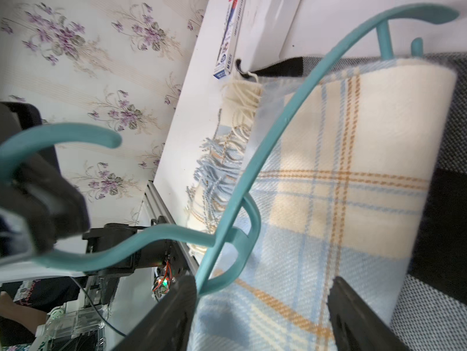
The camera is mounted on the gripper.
Prompt: How far ahead, along the approach direction, is the cloth @ <338, 192> from the gripper fingers? I need it in inches. Round it.
Response: 2 inches more.

Prompt: left/right + up/down from the tool axis to the cloth @ <338, 192>
I need it in inches. Round it.
Response: Go 2 inches to the right and 1 inch up.

